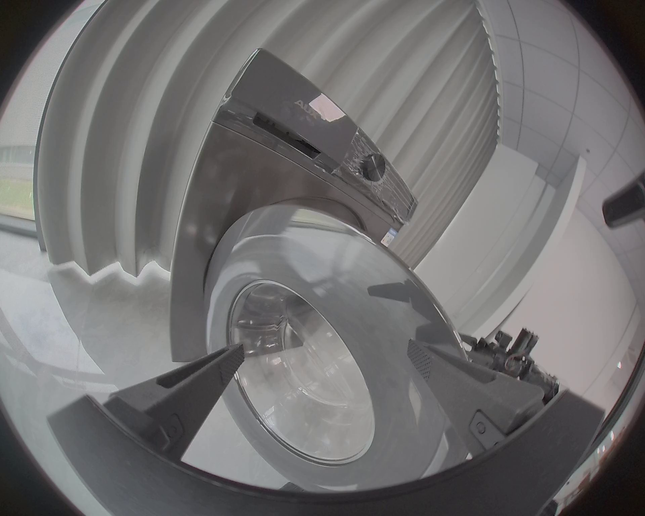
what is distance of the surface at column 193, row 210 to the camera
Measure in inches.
about 9 in
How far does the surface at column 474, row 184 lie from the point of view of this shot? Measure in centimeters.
about 173 cm
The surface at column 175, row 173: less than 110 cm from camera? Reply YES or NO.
YES
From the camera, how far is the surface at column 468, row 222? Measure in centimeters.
about 189 cm
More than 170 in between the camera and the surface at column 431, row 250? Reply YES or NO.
NO
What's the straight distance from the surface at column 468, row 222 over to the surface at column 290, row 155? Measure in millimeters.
about 2622 mm
